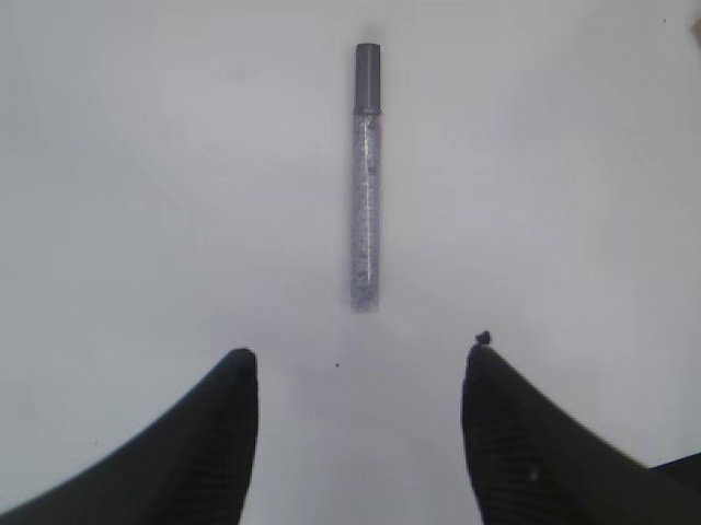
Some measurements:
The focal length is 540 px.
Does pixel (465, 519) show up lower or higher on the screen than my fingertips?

Lower.

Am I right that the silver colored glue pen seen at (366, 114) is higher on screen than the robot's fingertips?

Yes.

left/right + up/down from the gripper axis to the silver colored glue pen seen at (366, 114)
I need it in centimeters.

Right 0.3 cm, then up 4.2 cm.

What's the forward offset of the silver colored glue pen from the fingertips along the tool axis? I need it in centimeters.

About 16.1 cm.

